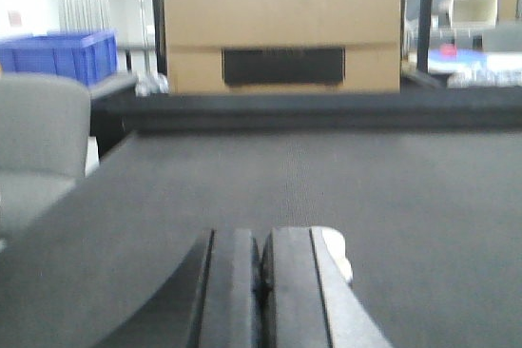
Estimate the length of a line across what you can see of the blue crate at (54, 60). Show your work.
Actual span ~ 37.8 cm
Edges: (1, 64), (116, 57)
Span in the image = sqrt((116 - 1)**2 + (64 - 57)**2) = 115 px
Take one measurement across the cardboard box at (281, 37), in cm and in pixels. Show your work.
Actual span ~ 45.2 cm
Edges: (166, 40), (399, 34)
Span in the image = sqrt((399 - 166)**2 + (40 - 34)**2) = 233 px
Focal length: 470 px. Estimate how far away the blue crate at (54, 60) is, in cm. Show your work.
Depth = focal length * actual span / span in the image = 470 * 37.8 / 115 = 154.5 cm
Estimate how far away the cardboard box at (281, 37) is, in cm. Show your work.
Depth = focal length * actual span / span in the image = 470 * 45.2 / 233 = 91.2 cm
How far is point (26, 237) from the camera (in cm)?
52.1
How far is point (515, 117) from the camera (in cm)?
89.1
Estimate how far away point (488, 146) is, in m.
0.772
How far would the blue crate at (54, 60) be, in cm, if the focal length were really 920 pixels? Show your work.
Depth = focal length * actual span / span in the image = 920 * 37.8 / 115 = 302.4 cm
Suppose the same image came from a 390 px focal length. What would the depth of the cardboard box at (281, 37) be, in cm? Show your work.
Depth = focal length * actual span / span in the image = 390 * 45.2 / 233 = 75.7 cm
